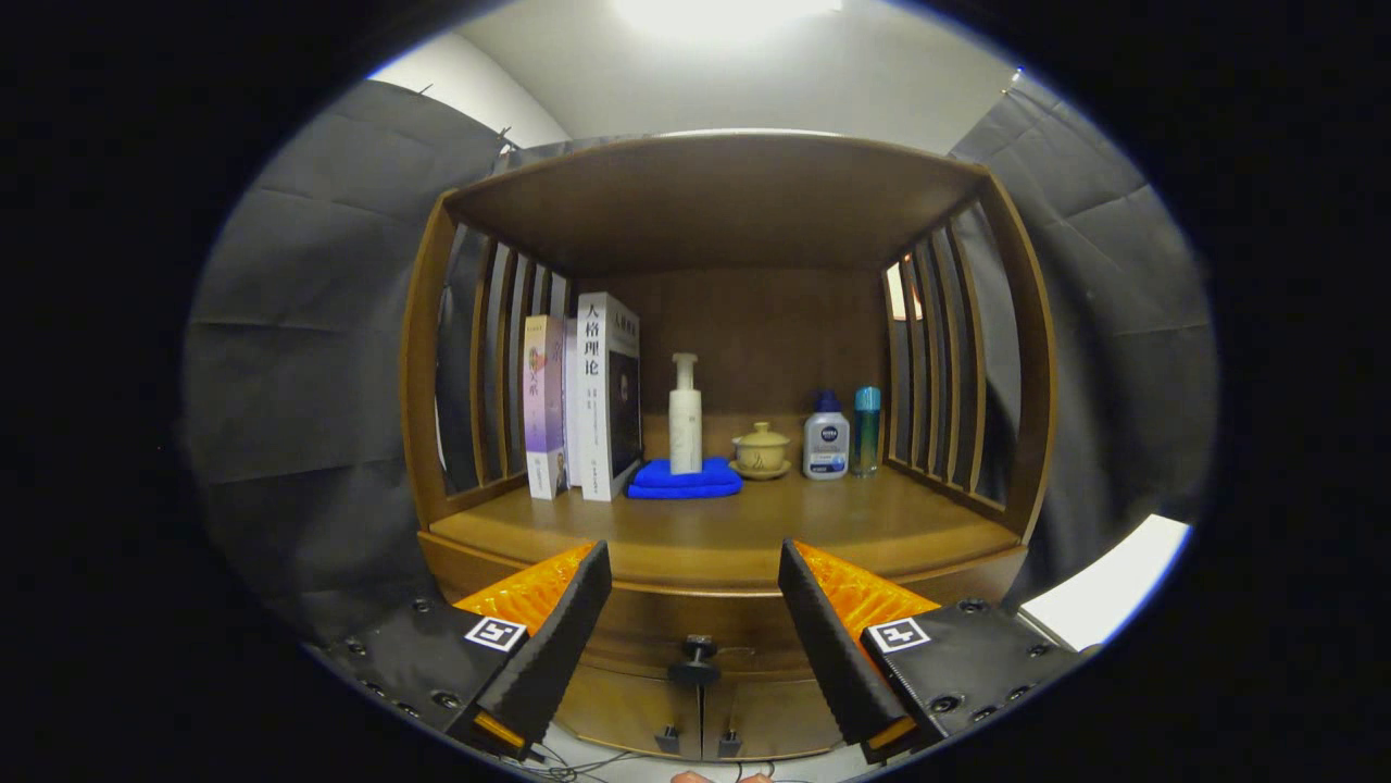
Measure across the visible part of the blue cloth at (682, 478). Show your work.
Physical size ~ 12.3 cm
Edges: (632, 480), (740, 476)
Apparent size = sqrt((740 - 632)**2 + (480 - 476)**2) = 108 px
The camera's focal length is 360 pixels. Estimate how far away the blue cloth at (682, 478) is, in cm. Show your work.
Depth = focal length * physical size / apparent size = 360 * 12.3 / 108 = 41.0 cm
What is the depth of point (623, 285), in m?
0.556
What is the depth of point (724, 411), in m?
0.554
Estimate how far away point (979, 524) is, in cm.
24.2
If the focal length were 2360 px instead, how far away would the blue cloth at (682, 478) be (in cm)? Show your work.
Depth = focal length * physical size / apparent size = 2360 * 12.3 / 108 = 268.8 cm
